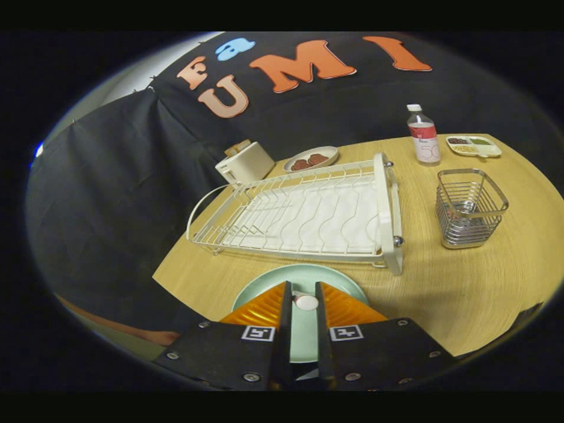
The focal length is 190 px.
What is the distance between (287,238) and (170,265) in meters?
0.533

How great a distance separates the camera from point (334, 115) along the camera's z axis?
669 mm

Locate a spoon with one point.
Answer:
(305, 302)

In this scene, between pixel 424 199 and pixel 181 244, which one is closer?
pixel 424 199

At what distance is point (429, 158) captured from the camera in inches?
12.78

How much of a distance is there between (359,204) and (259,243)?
23.6 cm

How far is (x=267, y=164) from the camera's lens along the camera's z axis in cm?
77.6

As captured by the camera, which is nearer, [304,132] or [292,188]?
[292,188]

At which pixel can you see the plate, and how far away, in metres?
(301, 276), 0.272 metres

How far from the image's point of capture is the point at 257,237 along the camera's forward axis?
0.450 m

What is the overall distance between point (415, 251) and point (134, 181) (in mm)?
1191

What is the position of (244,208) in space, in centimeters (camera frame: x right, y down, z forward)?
(-11.9, -1.2, 60.5)

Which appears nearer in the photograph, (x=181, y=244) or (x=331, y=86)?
(x=331, y=86)

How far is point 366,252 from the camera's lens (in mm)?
259

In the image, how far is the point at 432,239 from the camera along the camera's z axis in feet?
0.699

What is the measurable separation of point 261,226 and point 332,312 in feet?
1.292

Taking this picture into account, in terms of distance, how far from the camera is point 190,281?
465mm

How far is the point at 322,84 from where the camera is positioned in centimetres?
58.1

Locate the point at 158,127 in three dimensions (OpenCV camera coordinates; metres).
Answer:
(-0.756, -0.584, 0.883)
